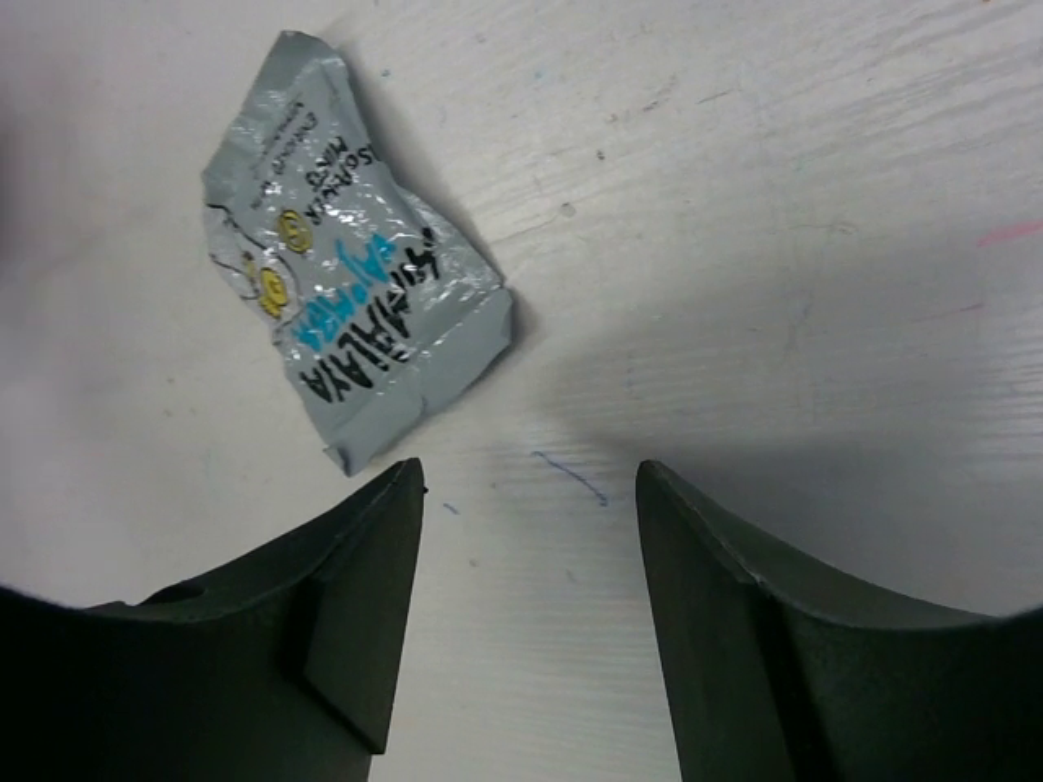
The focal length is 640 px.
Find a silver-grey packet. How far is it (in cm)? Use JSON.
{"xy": [385, 310], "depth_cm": 17.9}
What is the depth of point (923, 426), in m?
0.12
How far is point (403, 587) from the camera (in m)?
0.13
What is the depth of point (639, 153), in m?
0.14
